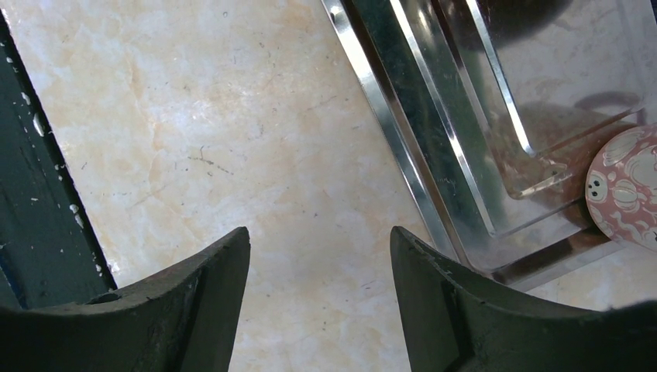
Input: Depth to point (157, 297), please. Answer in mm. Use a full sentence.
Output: The distance from the camera to point (157, 297) is 72 mm.
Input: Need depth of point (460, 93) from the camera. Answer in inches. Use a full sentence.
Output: The estimated depth of point (460, 93) from the camera is 8.7 in.
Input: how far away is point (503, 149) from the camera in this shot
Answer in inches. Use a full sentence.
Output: Along the camera's viewing axis, point (503, 149) is 9.0 in out.
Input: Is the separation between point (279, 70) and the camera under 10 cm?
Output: No.
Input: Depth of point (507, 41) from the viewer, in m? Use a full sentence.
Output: Point (507, 41) sits 0.215 m from the camera.
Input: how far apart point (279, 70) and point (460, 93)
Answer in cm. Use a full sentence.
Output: Measured point to point, point (279, 70) and point (460, 93) are 12.1 cm apart.
